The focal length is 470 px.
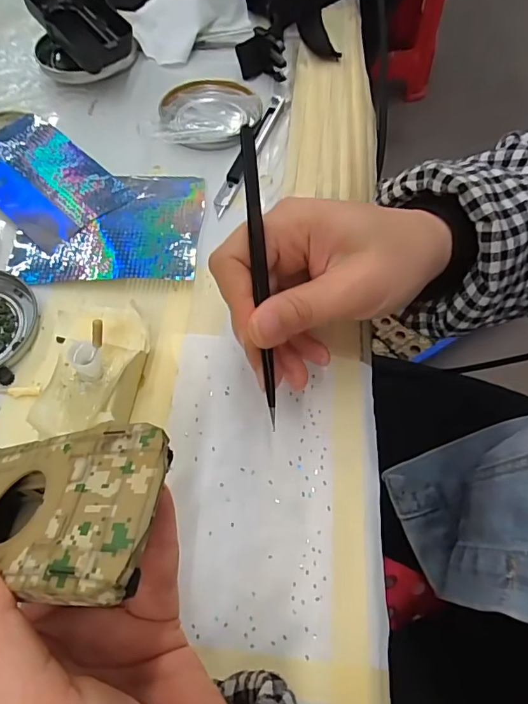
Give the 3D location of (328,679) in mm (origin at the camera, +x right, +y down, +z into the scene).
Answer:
(26, 133, 184)

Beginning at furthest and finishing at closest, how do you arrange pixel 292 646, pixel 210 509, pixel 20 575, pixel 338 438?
pixel 338 438
pixel 210 509
pixel 292 646
pixel 20 575

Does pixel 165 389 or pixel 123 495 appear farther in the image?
pixel 165 389

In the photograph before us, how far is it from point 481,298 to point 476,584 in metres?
0.166

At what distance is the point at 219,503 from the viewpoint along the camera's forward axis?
22.0cm

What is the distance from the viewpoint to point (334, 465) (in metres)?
0.235

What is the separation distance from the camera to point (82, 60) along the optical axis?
1.240ft

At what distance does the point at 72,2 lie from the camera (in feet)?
1.357

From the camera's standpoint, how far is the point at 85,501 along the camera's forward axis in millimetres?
122

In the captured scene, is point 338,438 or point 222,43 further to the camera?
point 222,43

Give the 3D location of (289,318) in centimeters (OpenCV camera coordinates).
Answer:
(1.0, -1.4, 21.0)

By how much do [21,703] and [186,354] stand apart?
18.7 cm

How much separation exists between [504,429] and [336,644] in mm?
287

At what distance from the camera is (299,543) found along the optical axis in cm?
21.4

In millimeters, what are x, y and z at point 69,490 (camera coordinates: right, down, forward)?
(-56, 40, 126)

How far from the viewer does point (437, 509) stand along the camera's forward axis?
0.391m

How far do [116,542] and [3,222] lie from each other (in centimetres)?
27.8

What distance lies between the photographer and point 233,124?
375 millimetres

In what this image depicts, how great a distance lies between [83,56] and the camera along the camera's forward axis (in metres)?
0.380

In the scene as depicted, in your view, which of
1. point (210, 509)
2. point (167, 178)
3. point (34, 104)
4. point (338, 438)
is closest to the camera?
point (210, 509)

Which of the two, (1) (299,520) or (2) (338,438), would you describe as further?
(2) (338,438)

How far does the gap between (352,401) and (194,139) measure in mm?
237
